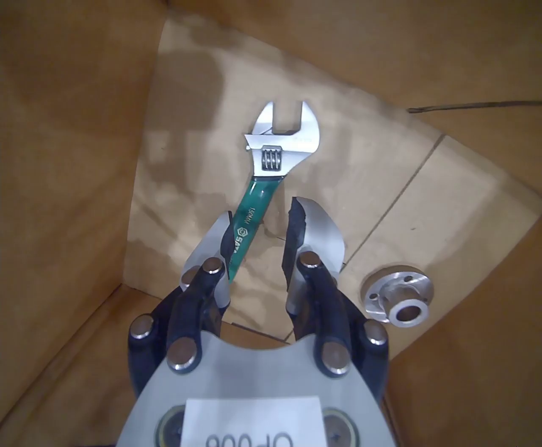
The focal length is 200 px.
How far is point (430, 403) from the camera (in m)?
0.154
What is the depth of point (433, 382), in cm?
15.9
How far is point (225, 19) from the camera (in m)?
0.095
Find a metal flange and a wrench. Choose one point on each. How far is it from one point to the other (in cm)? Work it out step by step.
Metal flange: at (395, 296), depth ≈ 15.2 cm
Wrench: at (277, 138), depth ≈ 11.9 cm
Offset in the image plane ≈ 14.2 cm
Depth offset = 15.2 - 11.9 = 3.3 cm
Total distance = √(offset in the image plane² + depth offset²) = √(14.2² + 3.3²) = 14.6 cm
